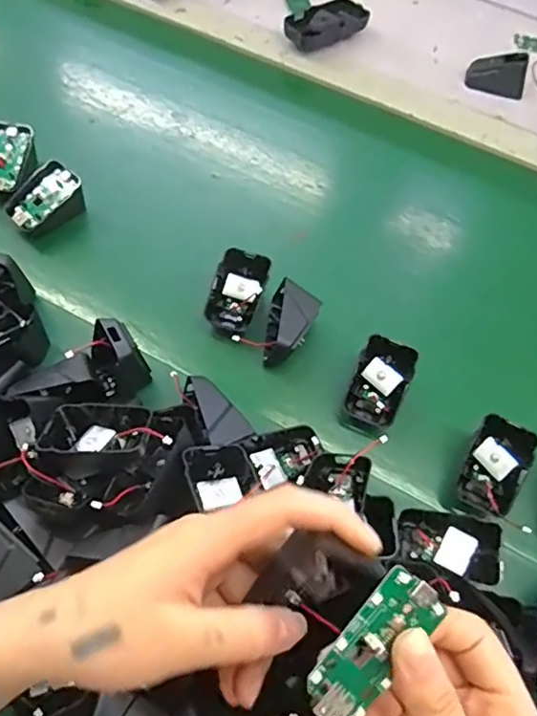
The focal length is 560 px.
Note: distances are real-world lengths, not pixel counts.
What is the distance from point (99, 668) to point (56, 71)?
3.671 feet

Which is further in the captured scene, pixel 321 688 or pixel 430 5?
pixel 430 5

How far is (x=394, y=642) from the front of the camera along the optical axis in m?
0.220

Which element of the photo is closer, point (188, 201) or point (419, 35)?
point (188, 201)

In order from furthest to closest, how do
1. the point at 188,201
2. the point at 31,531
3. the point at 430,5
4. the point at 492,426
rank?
1. the point at 430,5
2. the point at 188,201
3. the point at 492,426
4. the point at 31,531

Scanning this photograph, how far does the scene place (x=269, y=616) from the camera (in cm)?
23.6

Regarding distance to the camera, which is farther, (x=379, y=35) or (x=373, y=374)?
(x=379, y=35)

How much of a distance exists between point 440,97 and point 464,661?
0.635m

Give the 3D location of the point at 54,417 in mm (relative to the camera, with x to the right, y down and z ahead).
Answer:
(-144, 40, 378)

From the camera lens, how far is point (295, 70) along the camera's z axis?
2.212ft

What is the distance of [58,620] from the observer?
9.00 inches

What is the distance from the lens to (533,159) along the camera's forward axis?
60.8 centimetres

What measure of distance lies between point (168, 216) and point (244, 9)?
0.344 metres

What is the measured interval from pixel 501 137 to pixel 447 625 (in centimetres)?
56.6

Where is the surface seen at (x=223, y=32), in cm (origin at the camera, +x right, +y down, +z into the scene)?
(-5.6, -40.2, 68.9)

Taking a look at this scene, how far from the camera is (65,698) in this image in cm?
32.2

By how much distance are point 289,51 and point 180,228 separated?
0.285 meters

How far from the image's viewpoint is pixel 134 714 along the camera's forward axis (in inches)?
12.59

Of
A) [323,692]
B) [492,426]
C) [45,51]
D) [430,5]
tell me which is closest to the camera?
[323,692]

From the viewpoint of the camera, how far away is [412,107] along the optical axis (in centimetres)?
66.6

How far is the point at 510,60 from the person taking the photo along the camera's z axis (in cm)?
65.3

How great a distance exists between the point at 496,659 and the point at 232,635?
11.3 cm

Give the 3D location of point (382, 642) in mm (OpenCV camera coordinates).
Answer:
(46, 113, 222)
